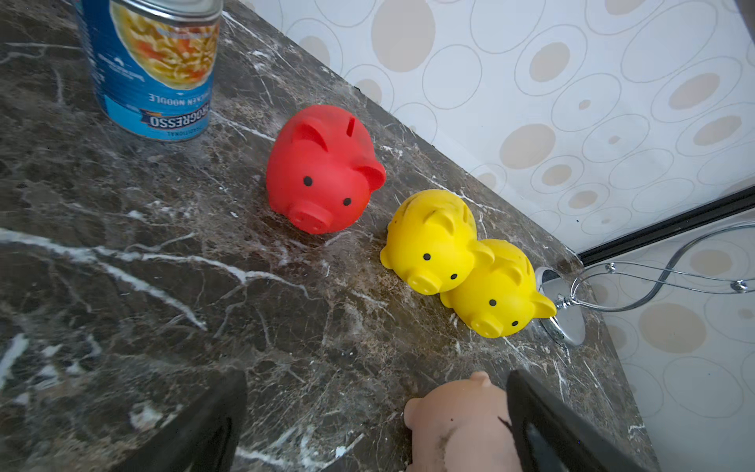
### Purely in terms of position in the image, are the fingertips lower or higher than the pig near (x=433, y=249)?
Lower

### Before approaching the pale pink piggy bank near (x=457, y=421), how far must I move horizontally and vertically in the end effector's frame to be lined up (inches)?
Right 2.5 inches, down 4.8 inches

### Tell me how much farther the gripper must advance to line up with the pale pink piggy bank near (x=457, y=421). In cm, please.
Approx. 5.8 centimeters

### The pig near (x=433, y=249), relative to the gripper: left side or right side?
Right

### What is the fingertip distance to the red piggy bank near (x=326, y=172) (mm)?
Approx. 158 millimeters

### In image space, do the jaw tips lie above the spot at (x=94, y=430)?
Yes

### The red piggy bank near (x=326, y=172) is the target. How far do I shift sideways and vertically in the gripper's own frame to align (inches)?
Left 1.5 inches, up 1.3 inches

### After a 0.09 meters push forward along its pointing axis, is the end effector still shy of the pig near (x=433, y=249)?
Yes

